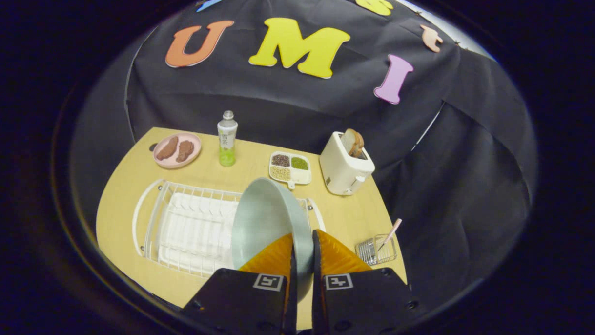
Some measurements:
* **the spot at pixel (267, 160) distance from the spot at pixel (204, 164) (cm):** 25.7
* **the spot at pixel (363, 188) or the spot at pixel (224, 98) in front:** spot at pixel (224, 98)
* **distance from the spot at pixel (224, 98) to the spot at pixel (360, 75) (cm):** 63.9
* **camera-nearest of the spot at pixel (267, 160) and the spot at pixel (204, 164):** spot at pixel (204, 164)
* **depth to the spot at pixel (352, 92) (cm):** 63.7
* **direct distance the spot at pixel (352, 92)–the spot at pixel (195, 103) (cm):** 74.7
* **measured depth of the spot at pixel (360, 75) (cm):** 57.1
